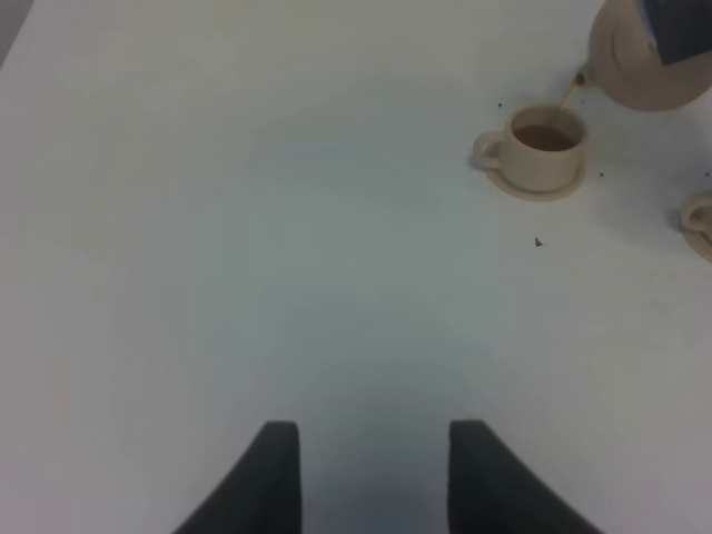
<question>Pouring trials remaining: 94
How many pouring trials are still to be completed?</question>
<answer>94 trials</answer>
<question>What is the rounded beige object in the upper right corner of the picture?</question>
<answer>A teapot</answer>
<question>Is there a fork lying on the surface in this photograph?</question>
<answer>No, there is not.</answer>
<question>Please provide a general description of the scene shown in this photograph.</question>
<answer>A beige teapot is tilted over a matching cup and saucer on a pale, mostly empty tabletop. Part of another cup and saucer is visible at the right edge. Two dark gripper fingers extend into view from the bottom of the picture.</answer>
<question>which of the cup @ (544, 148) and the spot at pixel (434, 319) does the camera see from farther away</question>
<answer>cup @ (544, 148)</answer>
